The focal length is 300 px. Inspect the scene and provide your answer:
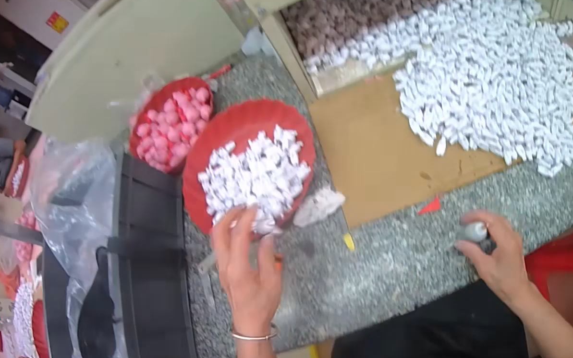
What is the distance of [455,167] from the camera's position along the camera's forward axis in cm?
38.7

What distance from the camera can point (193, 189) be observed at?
52.6 centimetres

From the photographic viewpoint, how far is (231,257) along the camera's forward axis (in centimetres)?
30.5

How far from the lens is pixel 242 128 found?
0.555 meters

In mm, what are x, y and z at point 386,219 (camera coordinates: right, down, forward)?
(145, 57, 409)

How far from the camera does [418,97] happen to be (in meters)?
0.423

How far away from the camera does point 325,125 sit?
495mm

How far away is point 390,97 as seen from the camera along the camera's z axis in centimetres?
46.5

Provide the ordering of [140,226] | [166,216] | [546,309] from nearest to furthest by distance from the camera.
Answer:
[546,309] → [140,226] → [166,216]

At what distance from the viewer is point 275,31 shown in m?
0.370

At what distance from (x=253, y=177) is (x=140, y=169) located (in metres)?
0.206

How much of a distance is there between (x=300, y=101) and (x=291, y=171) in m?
0.153

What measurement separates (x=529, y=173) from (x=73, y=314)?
907mm

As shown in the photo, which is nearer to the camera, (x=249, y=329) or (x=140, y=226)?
(x=249, y=329)

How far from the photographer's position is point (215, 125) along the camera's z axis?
1.810 feet

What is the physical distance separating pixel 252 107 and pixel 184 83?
0.230m

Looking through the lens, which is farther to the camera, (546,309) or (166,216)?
(166,216)

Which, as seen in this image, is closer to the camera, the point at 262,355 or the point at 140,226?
the point at 262,355

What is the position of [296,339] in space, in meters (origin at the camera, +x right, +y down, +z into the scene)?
(0.011, 0.242, 0.402)

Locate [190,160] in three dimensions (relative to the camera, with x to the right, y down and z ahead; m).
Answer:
(-0.180, -0.036, 0.535)

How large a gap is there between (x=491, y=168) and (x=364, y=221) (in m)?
0.215

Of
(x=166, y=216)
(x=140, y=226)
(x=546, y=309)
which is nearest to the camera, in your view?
(x=546, y=309)

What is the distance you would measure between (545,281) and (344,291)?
793 millimetres
